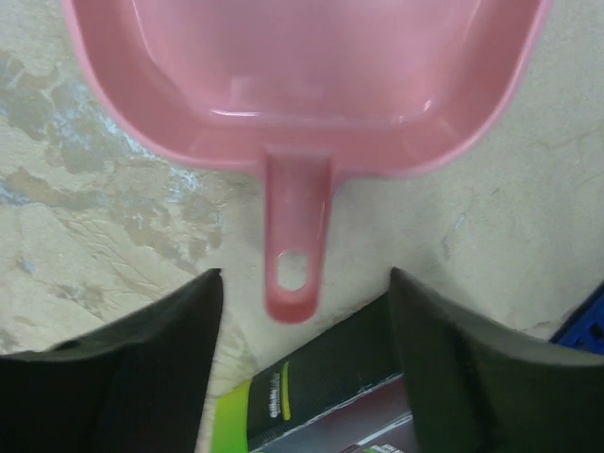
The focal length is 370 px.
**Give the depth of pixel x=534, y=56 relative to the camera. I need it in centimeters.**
15.1 cm

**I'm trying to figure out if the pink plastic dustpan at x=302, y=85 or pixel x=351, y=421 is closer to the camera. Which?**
the pink plastic dustpan at x=302, y=85

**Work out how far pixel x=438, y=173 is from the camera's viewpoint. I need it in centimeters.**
18.2 cm

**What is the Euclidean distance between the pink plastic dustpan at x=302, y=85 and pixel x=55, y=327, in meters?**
0.214 m

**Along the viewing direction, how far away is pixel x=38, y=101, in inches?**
6.0 in

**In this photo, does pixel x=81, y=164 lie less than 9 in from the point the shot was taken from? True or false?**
true

